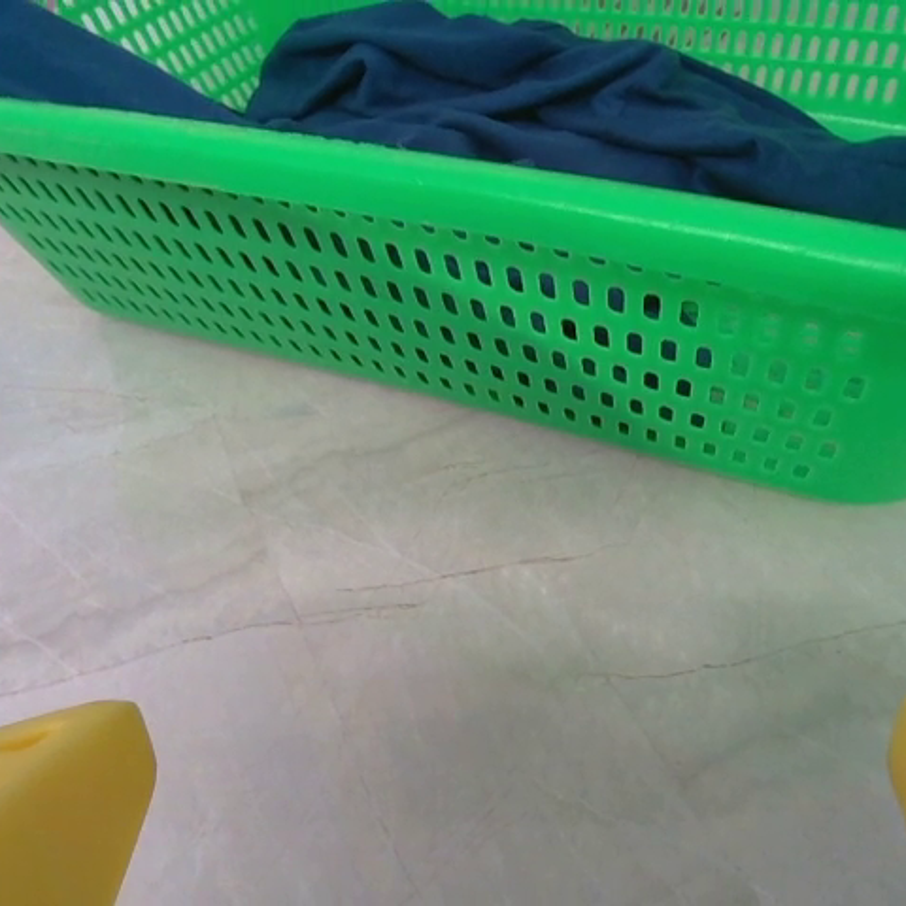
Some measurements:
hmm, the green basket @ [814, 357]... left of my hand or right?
Right
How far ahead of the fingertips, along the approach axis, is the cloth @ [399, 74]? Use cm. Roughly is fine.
27 cm
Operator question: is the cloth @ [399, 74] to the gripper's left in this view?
Yes
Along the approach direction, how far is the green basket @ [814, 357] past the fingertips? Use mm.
72 mm
